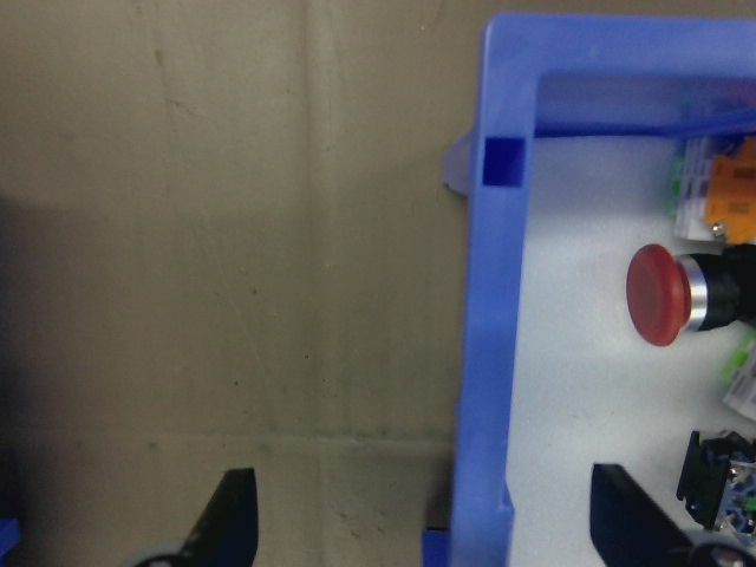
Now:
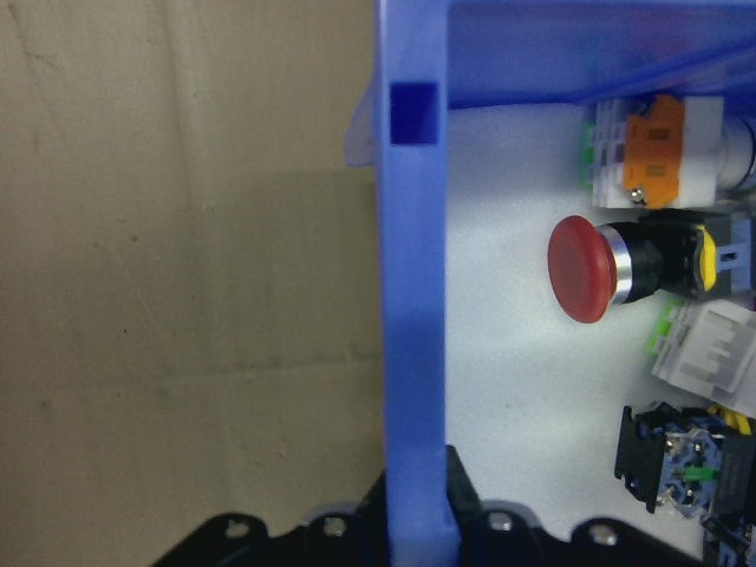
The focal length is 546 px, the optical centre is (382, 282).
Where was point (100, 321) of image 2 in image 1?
[213, 371]
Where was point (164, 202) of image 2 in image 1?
[287, 257]
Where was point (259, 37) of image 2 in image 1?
[401, 90]
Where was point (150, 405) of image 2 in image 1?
[253, 460]
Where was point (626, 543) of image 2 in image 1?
on the gripper
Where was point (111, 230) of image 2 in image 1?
[232, 282]
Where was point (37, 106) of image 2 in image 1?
[173, 154]
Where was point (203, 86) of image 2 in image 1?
[338, 141]
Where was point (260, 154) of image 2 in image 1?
[390, 214]
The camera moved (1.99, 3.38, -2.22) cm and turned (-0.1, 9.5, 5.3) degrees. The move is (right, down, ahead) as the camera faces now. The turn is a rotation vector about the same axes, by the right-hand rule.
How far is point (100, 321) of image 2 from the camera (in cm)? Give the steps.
Same point in image 1: (213, 371)
Lens distortion: small
Corrected for the turn = (213, 371) rotated by (0.1, -9.5, -5.3) degrees = (117, 397)
Shift in y = 397 - 321 = 76 px
Pixels from centre = 397 - 282 = 115 px
Depth = (focal length · move down - pixels from centre · move ahead) / shift = (546 · 3.38 - 115 · (-2.22)) / 76 = (1845.48 - (-255.3)) / 76 = 2100.78 / 76 = 27.6 cm
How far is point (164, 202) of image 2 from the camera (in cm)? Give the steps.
Same point in image 1: (287, 257)
Lens distortion: small
Corrected for the turn = (287, 257) rotated by (0.1, -9.5, -5.3) degrees = (188, 269)
Shift in y = 269 - 202 = 67 px
Pixels from centre = 269 - 282 = -13 px
Depth = (focal length · move down - pixels from centre · move ahead) / shift = (546 · 3.38 - (-13) · (-2.22)) / 67 = (1845.48 - 28.86) / 67 = 1816.62 / 67 = 27.1 cm
